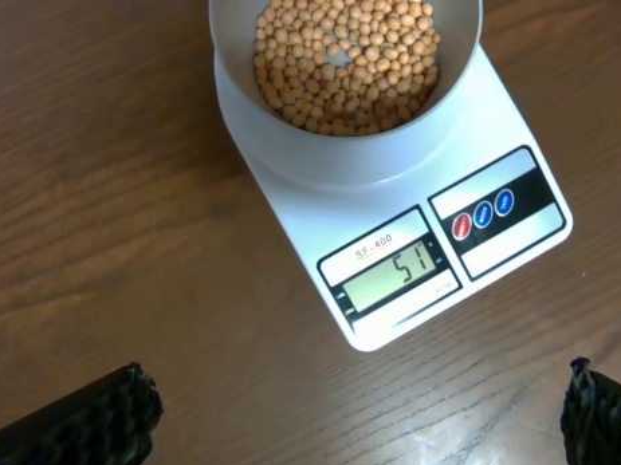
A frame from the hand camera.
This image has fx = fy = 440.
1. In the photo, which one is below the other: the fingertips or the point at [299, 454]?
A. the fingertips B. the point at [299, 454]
B
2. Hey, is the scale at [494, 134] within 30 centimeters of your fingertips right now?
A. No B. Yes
B
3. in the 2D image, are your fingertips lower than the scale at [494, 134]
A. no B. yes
B
